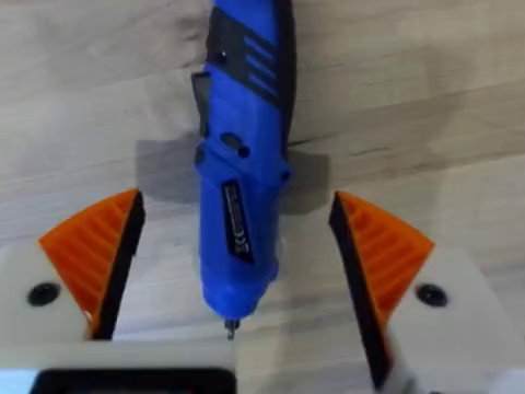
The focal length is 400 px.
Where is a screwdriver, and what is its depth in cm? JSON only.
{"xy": [243, 174], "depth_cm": 22.4}
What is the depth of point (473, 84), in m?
0.241
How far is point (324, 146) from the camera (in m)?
0.256
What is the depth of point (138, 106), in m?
0.253
